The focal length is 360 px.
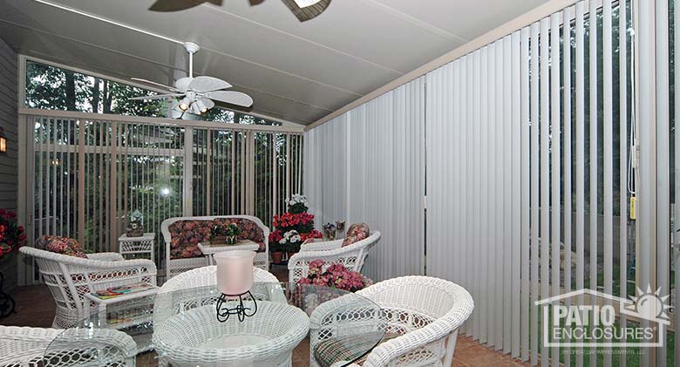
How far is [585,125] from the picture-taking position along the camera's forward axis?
2158mm

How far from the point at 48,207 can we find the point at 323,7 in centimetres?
489

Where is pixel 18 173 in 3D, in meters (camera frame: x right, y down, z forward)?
(-4.30, -0.13, 4.87)

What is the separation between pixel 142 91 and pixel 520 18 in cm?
553

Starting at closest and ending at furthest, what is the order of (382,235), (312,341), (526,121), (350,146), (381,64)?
(312,341) → (526,121) → (381,64) → (382,235) → (350,146)

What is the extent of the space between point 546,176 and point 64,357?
270 cm

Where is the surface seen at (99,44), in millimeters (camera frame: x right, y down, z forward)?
(-2815, -1625, 4270)

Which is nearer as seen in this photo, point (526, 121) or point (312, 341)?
point (312, 341)

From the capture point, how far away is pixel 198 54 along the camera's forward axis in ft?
13.4

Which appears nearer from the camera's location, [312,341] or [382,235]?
[312,341]

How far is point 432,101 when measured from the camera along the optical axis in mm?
3391

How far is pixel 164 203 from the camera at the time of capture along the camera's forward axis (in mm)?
5801

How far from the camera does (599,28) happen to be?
6.90ft

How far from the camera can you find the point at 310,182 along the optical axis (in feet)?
21.2

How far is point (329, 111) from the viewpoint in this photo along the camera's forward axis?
18.2ft

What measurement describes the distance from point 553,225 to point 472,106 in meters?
1.12

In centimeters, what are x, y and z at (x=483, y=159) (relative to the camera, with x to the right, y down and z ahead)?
(111, -18, 283)

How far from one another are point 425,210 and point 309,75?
201 centimetres

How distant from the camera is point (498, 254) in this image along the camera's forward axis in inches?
107

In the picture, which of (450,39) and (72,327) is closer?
(72,327)

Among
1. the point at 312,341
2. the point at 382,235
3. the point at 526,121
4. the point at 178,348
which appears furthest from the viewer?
the point at 382,235

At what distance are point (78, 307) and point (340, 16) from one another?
10.2 ft

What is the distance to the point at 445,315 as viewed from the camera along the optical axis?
5.10 feet
